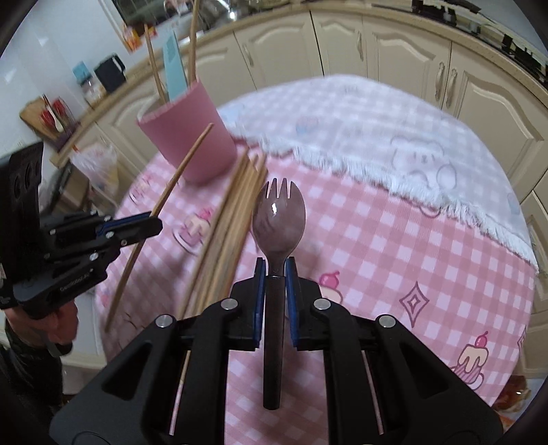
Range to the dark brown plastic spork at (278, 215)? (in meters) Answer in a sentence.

The distance from the camera to the dark brown plastic spork at (278, 215) is 0.121 m.

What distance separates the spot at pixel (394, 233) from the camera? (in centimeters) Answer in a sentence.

In camera coordinates, the spot at pixel (394, 233) has a depth of 15.5 cm.

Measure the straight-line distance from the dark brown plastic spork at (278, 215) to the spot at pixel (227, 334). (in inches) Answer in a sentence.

The direct distance between the dark brown plastic spork at (278, 215) and the spot at pixel (227, 334) works out to 2.9 in.

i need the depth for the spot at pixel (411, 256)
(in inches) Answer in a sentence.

The depth of the spot at pixel (411, 256) is 5.6 in.

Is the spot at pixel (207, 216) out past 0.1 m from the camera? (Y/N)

Y

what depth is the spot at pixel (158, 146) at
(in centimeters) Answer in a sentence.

From the viewpoint of this photo, the spot at pixel (158, 146) is 19.8 cm away.

